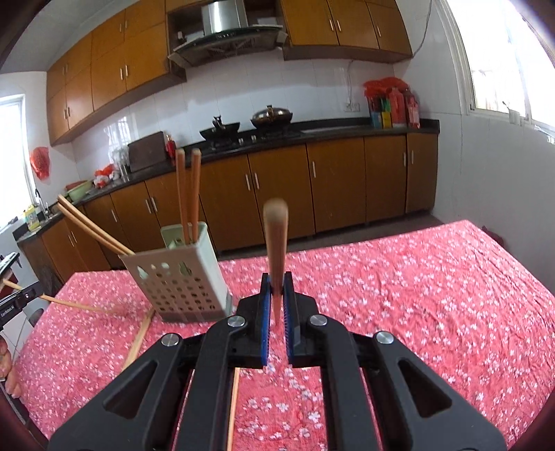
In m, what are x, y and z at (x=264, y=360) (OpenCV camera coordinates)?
(-0.004, 0.048, 0.065)

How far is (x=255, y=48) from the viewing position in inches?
52.79

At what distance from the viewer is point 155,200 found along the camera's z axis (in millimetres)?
1362

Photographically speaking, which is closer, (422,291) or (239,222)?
(422,291)

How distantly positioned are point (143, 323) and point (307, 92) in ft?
6.46

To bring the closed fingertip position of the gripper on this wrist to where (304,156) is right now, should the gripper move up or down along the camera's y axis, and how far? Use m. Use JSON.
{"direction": "up", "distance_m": 0.482}

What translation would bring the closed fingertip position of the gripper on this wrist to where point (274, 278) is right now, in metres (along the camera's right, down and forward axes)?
(-0.002, -0.010, -0.024)

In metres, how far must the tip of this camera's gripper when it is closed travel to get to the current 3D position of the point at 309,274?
0.26

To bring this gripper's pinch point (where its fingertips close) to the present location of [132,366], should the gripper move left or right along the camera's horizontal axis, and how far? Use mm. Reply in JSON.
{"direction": "left", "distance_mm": 50}

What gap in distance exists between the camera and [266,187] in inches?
55.51

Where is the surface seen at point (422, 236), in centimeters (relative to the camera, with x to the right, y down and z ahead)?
(33.5, 2.5, 41.1)

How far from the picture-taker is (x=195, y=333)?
0.928 ft

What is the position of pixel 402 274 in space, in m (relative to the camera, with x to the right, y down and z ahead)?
(0.222, 0.086, 0.327)

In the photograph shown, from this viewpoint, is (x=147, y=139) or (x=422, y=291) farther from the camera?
(x=147, y=139)

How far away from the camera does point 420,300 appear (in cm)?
26.5

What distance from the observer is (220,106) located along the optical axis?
162.6 cm

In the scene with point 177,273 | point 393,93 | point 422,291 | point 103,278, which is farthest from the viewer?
point 393,93

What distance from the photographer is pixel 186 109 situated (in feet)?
5.24

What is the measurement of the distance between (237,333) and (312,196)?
56.70 inches

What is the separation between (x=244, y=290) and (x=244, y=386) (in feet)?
0.59

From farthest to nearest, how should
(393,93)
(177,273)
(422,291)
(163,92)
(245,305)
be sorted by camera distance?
(163,92), (393,93), (422,291), (177,273), (245,305)

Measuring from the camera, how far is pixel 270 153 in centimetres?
131.4

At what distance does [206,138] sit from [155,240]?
34.77 inches

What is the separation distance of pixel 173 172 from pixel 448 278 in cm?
149.5

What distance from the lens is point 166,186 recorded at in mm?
1330

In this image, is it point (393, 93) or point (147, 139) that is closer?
point (393, 93)

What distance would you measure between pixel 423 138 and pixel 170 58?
2.05 m
